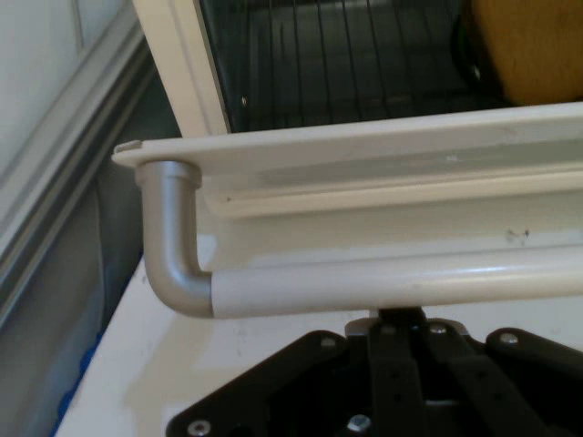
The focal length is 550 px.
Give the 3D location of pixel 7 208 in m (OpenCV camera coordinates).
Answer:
(-0.231, -0.008, 0.453)

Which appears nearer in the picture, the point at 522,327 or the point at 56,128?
the point at 522,327

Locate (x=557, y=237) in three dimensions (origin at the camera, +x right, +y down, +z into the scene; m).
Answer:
(0.204, 0.015, 0.428)

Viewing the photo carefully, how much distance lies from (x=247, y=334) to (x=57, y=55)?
0.348 m

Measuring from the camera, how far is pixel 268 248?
448 mm

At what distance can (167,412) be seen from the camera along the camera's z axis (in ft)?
1.257

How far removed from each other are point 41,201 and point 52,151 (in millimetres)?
54

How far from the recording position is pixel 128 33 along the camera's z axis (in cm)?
58.9

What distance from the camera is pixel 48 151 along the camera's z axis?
493 mm

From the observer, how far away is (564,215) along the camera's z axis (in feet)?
1.444

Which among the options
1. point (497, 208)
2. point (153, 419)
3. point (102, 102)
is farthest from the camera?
point (102, 102)

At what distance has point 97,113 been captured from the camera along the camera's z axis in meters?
0.538

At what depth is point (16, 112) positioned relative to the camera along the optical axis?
496 mm

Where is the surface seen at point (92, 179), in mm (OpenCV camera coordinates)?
(-191, -36, 530)

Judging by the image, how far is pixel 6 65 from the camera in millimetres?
481

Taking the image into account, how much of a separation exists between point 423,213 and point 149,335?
0.237m

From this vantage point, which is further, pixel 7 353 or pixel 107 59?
pixel 107 59

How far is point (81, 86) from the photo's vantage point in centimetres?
54.8

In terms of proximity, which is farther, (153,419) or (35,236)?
(35,236)

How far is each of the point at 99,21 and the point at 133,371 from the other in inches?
15.93

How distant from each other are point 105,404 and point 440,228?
28.4cm

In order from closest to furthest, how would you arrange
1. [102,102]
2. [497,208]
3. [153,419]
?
[153,419] → [497,208] → [102,102]

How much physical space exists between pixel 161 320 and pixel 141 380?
46 millimetres
